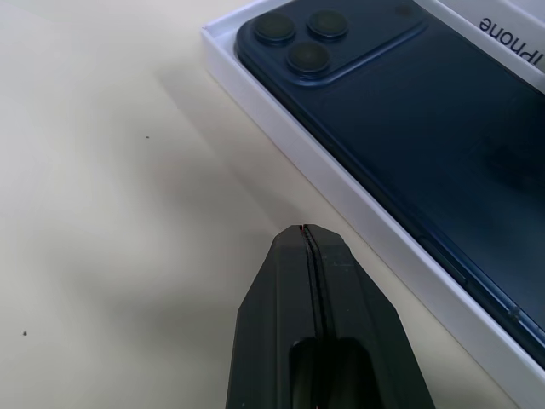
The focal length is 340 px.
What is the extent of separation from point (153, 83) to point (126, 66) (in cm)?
1.5

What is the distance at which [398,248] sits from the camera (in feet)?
0.309

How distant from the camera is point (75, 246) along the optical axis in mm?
103

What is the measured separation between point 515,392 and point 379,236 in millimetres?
53

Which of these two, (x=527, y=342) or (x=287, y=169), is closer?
(x=527, y=342)

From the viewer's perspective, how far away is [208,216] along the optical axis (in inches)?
4.26

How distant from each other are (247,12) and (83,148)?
3.21 inches

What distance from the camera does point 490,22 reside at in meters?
0.133

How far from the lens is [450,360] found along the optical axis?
0.311ft

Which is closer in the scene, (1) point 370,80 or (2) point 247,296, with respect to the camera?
(2) point 247,296

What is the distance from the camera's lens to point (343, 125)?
0.105 meters

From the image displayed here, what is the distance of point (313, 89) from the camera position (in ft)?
0.363

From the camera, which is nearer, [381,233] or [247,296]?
[247,296]

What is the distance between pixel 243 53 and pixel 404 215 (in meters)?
0.078

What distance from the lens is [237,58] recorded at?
0.123 metres

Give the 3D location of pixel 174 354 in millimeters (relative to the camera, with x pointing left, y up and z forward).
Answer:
(27, -41, 92)

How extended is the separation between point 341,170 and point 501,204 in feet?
0.149

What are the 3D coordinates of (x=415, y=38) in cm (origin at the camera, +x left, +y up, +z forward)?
(-5.2, 6.1, 12.2)

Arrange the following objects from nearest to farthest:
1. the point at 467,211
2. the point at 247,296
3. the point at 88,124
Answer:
the point at 247,296 → the point at 467,211 → the point at 88,124

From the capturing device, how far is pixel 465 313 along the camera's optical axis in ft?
0.284

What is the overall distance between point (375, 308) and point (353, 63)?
0.086m

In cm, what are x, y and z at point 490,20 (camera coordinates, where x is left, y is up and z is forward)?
(-8.7, 7.5, 13.3)

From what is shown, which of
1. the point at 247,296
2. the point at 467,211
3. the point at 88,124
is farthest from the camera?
the point at 88,124
